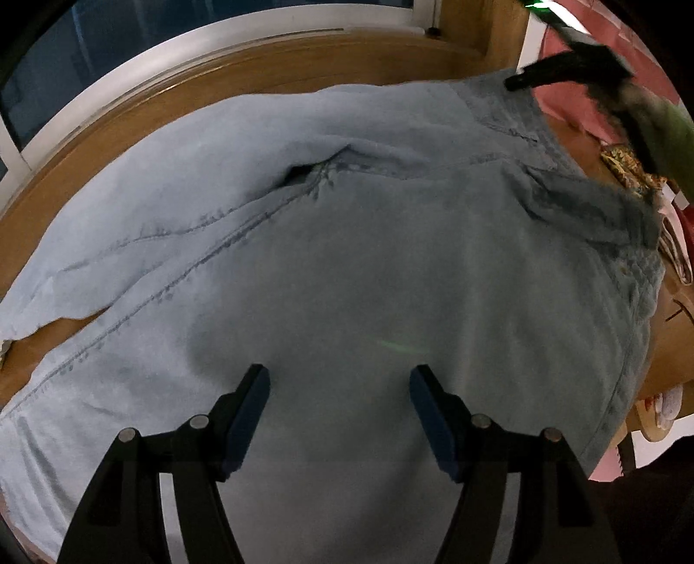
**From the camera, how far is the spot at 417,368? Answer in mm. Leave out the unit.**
105

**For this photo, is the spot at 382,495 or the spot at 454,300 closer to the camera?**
spot at 382,495

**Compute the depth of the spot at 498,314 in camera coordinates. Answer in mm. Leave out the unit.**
135

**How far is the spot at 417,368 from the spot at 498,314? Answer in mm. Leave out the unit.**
68

